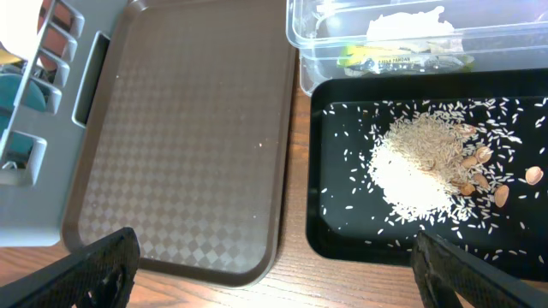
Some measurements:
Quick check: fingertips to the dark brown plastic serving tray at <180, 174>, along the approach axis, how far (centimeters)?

24.5 centimeters.

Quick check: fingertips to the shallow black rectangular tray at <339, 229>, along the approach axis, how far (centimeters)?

16.5 centimeters.

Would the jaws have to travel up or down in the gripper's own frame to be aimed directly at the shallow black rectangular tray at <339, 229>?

Down.

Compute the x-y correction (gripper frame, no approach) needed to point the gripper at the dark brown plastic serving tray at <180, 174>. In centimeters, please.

Left 12.0 centimeters, down 10.4 centimeters.

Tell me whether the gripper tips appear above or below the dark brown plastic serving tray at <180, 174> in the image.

Below.

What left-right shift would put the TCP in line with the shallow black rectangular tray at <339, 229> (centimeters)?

Right 7.2 centimeters.

